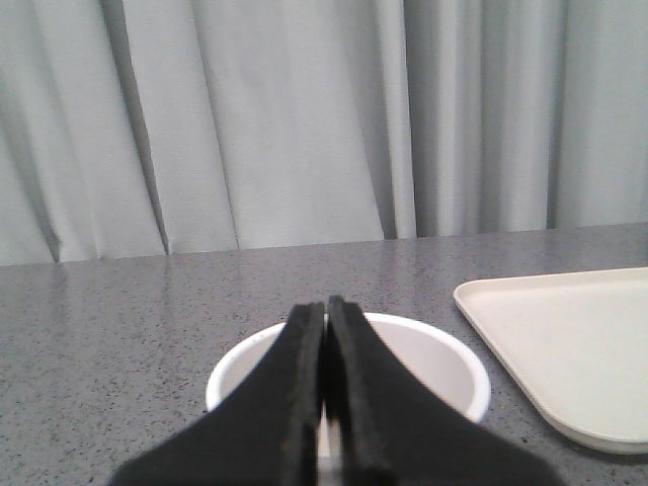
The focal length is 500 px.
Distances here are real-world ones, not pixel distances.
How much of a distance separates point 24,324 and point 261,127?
331mm

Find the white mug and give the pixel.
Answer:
(438,367)

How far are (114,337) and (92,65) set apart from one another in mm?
336

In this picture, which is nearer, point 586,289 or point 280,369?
point 280,369

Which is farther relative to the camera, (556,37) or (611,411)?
(556,37)

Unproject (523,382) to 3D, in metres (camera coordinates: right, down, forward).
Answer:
(0.116, 0.094, 0.292)

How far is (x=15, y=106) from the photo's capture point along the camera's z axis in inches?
23.81

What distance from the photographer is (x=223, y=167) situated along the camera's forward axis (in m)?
0.631

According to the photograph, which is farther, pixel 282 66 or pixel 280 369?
pixel 282 66

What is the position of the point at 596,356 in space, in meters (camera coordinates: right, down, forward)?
(0.182, 0.091, 0.335)

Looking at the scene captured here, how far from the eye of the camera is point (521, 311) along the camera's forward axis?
40.8 centimetres

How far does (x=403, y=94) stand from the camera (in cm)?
61.0

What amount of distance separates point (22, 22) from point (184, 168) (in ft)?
0.810

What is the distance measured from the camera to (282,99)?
610 mm

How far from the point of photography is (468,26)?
2.011 ft

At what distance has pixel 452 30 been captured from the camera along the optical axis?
59.8cm

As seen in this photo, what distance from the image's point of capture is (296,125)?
616mm

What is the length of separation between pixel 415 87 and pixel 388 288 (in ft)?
0.948
